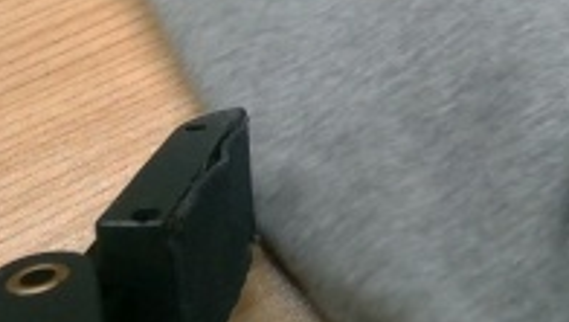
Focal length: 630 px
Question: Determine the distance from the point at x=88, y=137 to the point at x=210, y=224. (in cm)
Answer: They're about 5.6 cm apart.

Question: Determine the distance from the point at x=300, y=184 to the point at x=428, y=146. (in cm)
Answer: They're about 2.0 cm apart.

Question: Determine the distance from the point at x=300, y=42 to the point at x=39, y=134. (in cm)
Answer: They're about 5.3 cm apart.

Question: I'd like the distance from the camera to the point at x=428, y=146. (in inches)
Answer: Roughly 3.8 in from the viewpoint.

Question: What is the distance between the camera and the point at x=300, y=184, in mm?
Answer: Looks like 96 mm.

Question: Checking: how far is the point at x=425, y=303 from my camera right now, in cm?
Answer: Maybe 8.5 cm.

